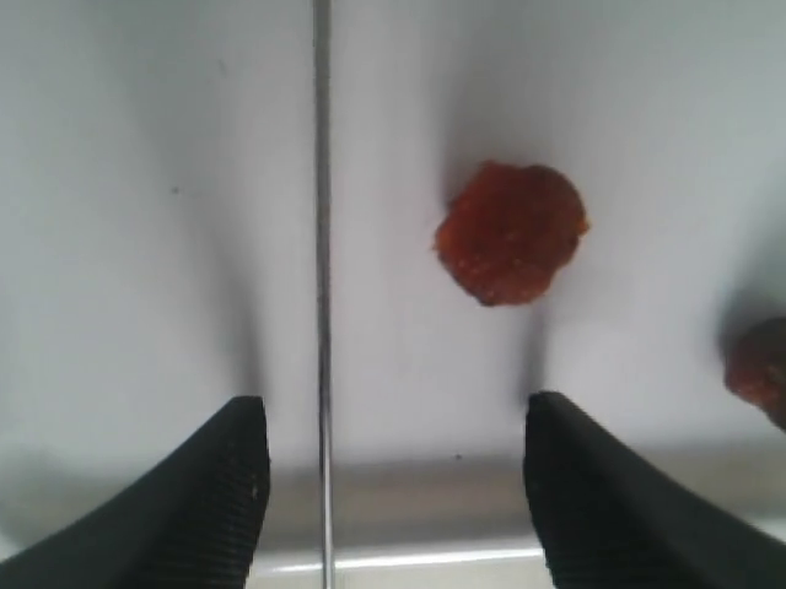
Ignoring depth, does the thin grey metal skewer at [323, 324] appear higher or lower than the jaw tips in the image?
Higher
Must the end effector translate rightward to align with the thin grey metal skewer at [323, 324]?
Nope
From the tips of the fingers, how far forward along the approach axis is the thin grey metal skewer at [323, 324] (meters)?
Around 0.012 m
